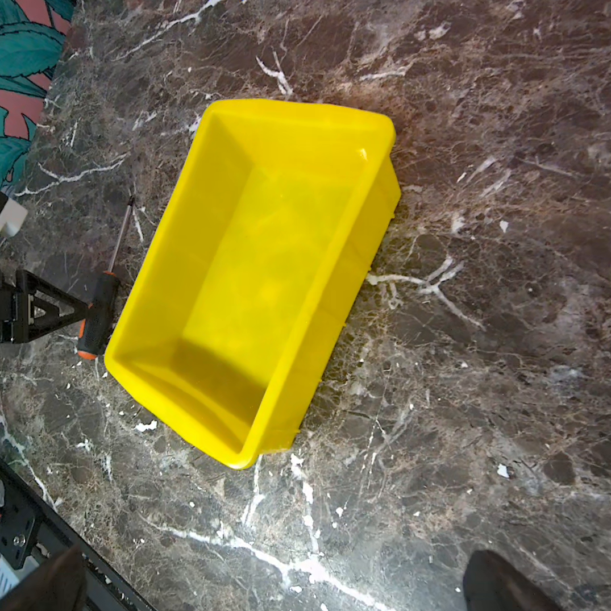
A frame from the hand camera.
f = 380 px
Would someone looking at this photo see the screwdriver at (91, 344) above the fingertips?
yes
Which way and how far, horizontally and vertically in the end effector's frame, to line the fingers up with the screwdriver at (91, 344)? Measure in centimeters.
20.6 left / 10.7 down
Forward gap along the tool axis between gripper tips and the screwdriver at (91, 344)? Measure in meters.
0.345
